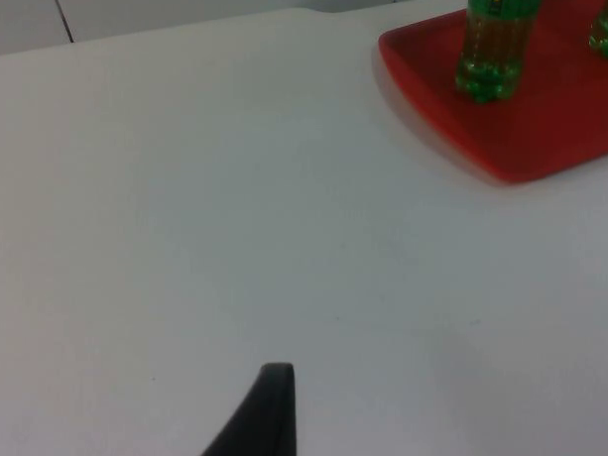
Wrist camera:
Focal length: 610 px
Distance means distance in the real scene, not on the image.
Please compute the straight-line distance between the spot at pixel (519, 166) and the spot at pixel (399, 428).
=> approximately 27.7 centimeters
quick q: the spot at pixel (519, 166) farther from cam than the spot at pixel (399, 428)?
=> yes
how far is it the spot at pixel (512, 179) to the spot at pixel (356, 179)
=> approximately 13.7 centimeters
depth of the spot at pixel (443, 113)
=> approximately 57.3 centimeters
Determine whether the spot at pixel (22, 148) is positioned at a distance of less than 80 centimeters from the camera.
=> yes
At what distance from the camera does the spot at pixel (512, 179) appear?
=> approximately 53.7 centimeters
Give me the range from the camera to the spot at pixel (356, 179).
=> approximately 55.4 centimeters
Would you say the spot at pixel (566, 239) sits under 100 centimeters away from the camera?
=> yes
